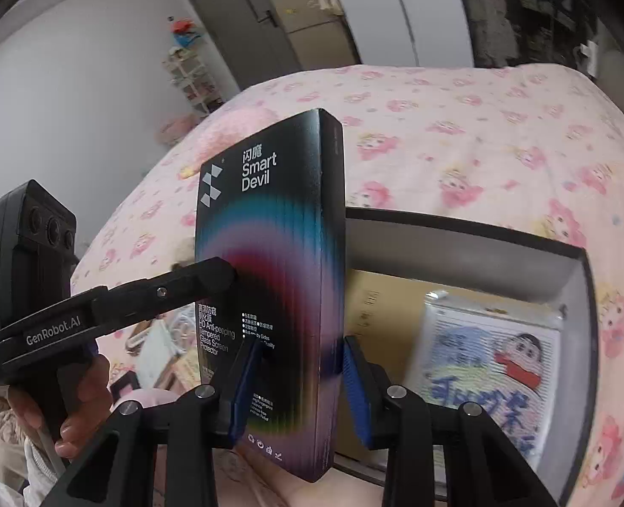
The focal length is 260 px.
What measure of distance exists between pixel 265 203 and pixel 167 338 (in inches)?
11.14

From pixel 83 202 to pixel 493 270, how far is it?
7.381 feet

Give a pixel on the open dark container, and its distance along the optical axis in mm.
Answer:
(452,247), 249 mm

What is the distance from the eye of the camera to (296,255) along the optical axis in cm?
10.6

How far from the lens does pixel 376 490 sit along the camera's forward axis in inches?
6.72

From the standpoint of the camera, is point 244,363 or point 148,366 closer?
point 244,363

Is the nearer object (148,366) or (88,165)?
(148,366)

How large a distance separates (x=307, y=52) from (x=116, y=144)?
63.31 inches

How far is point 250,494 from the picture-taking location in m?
0.180

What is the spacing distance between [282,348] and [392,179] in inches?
14.48

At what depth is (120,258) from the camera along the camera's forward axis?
0.540m

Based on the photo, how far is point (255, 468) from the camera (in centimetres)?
21.0

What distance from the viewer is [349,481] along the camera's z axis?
18.5 cm

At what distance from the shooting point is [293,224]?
108 mm

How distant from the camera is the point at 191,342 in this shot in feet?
0.960

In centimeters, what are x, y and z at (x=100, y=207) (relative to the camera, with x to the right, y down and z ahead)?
(-160.3, -39.3, 150.9)

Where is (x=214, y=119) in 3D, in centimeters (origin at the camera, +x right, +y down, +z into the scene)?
(-40.9, -59.0, 97.6)

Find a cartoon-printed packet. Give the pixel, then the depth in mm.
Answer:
(490,366), 184 mm
